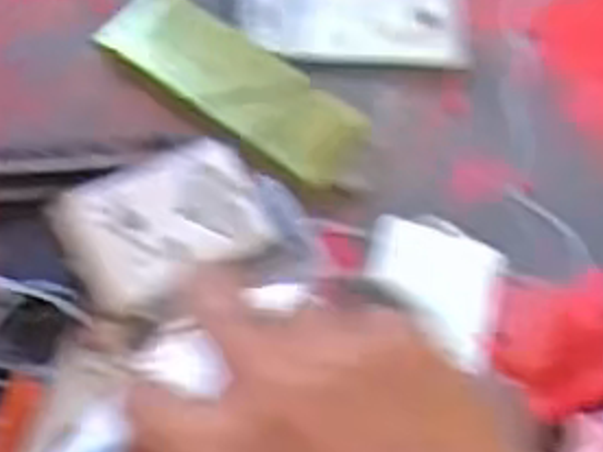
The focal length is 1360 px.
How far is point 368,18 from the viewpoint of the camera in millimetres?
1047

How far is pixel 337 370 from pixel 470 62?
736mm

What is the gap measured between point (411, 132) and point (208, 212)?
0.24 m

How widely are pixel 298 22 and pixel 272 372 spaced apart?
72.9cm

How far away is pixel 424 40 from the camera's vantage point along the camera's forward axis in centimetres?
103.9

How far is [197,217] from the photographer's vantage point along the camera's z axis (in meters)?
0.83

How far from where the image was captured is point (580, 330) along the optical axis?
0.92 meters

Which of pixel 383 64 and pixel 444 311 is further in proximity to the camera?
pixel 383 64

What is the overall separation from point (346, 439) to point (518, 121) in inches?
28.02

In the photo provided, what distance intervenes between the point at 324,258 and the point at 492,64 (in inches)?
9.25

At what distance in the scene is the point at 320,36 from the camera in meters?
1.03

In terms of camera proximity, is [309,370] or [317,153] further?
[317,153]

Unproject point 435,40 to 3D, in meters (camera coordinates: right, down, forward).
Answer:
(0.100, -0.138, 1.039)

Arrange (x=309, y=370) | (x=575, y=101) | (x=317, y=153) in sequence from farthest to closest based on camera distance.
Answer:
(x=575, y=101)
(x=317, y=153)
(x=309, y=370)

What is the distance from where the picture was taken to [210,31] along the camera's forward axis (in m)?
1.02

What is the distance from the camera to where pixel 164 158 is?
33.45 inches

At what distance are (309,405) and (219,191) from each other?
537 mm

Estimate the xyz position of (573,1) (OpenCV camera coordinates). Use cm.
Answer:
(20.9, -17.3, 108.6)

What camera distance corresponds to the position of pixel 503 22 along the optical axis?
1.09 meters

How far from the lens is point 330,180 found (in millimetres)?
954

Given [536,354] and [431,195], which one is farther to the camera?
[431,195]

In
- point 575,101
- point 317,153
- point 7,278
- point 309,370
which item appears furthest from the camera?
point 575,101

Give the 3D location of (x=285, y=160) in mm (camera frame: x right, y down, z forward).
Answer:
(-12, -45, 947)
